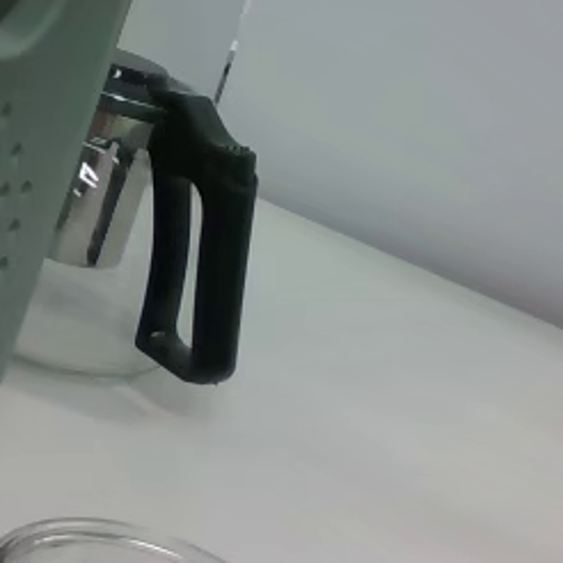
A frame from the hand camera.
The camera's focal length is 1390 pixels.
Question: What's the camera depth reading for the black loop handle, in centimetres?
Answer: 52.6 centimeters

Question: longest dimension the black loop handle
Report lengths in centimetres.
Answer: 10.8 centimeters

